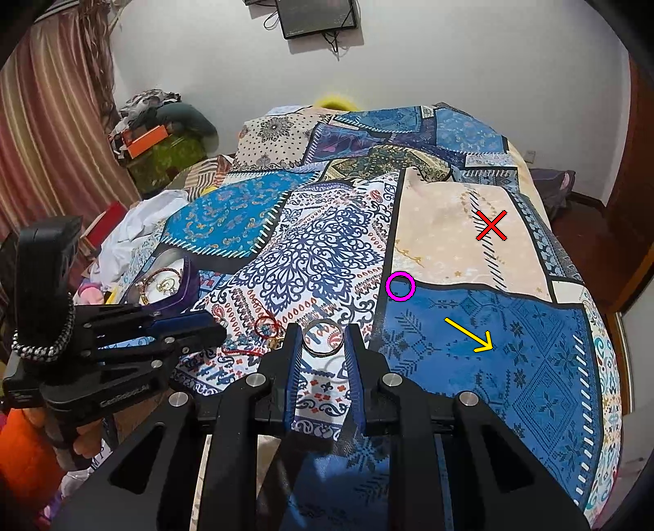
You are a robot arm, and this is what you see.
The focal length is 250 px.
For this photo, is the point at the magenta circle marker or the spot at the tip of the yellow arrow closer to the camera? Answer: The spot at the tip of the yellow arrow
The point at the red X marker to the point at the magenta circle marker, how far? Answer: 0.160 m
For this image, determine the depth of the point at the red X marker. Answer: 0.238 m
